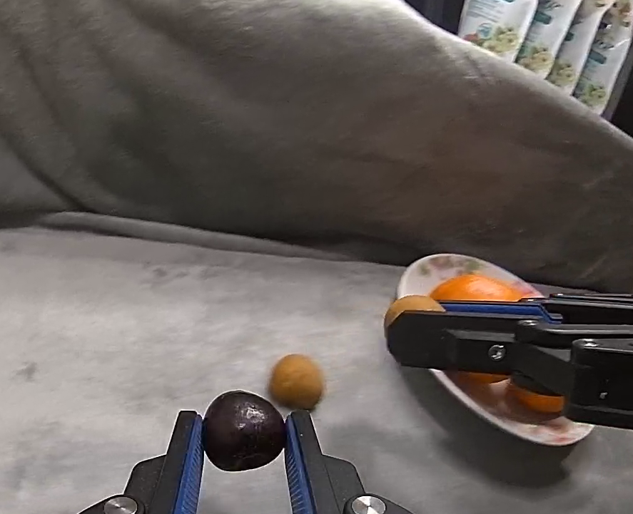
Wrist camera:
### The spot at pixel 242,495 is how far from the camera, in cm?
17 cm

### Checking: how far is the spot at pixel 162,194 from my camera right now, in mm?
302 mm

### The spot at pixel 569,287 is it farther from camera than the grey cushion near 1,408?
yes

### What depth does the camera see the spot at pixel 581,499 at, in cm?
22 cm

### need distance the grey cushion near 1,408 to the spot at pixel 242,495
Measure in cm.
13 cm

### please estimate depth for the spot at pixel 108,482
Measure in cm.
16 cm

